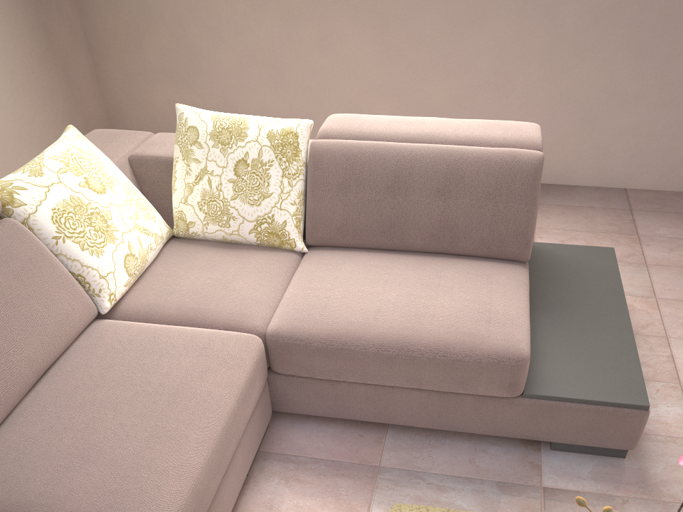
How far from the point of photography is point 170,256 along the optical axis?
7.49 feet

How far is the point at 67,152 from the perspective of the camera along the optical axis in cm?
212

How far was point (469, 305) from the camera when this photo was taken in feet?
6.40

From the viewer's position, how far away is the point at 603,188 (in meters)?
3.69

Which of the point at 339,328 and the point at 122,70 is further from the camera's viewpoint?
the point at 122,70

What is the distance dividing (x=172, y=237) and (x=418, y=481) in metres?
1.27

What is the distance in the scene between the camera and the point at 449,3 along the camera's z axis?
3492mm

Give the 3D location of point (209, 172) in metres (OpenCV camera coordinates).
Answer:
(-0.45, -0.27, 2.33)

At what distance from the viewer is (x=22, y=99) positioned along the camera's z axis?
3419mm

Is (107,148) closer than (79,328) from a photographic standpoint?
No

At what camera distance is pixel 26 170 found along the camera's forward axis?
78.2 inches

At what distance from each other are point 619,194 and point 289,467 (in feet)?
8.51

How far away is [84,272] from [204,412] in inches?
25.6

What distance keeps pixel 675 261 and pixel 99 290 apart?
2.47 meters

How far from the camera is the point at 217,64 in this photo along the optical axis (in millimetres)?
3879

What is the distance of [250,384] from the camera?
1766 millimetres

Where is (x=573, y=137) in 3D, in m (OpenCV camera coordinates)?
(1.24, -0.61, 3.63)

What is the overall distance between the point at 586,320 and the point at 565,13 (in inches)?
72.5

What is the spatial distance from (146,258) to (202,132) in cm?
49

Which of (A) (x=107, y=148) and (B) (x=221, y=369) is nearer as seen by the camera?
(B) (x=221, y=369)

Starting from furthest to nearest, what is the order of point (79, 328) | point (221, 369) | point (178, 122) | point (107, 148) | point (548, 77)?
point (548, 77)
point (107, 148)
point (178, 122)
point (79, 328)
point (221, 369)

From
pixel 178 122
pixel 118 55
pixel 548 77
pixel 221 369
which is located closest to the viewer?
pixel 221 369

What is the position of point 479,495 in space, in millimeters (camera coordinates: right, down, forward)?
(410, 695, 1763)
